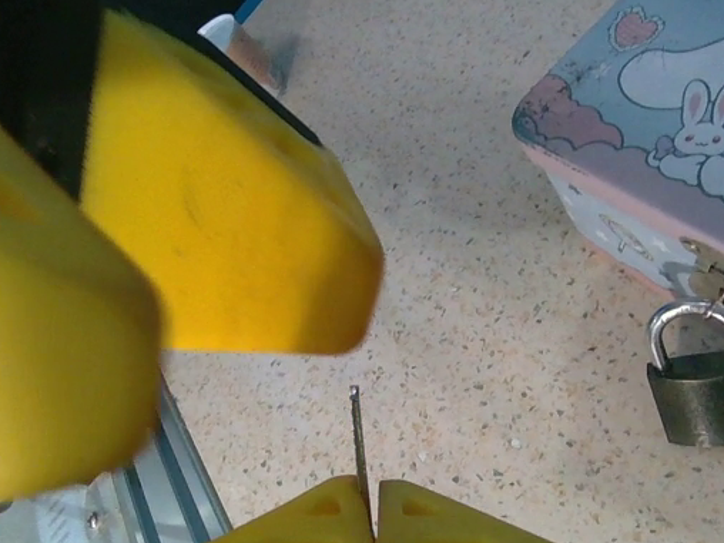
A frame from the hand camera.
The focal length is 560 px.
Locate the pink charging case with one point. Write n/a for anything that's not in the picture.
n/a
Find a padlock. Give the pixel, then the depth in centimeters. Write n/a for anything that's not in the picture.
(x=711, y=381), 15.9 cm
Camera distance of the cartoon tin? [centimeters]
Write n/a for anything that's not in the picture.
Around 15.8 cm.
